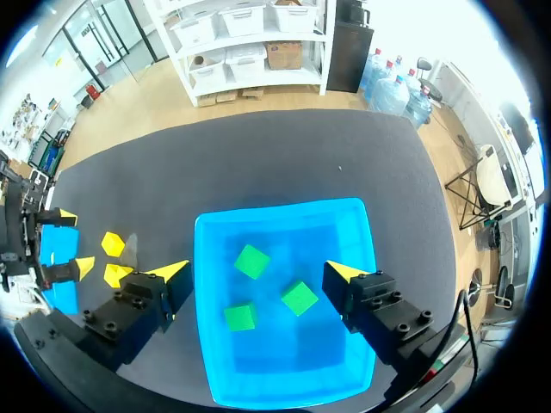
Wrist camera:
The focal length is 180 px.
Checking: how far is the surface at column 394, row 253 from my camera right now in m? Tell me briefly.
Looks like 0.203 m.
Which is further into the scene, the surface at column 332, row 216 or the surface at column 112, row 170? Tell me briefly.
The surface at column 112, row 170.
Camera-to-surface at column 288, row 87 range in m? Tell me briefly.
1.320 m, roughly.
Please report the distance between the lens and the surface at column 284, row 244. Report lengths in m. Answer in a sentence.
I'd estimate 0.222 m.
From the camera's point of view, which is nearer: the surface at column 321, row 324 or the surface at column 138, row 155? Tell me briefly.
Closer: the surface at column 321, row 324
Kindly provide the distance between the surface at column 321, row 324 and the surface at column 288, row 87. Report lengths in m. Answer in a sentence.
That's roughly 1.604 m.
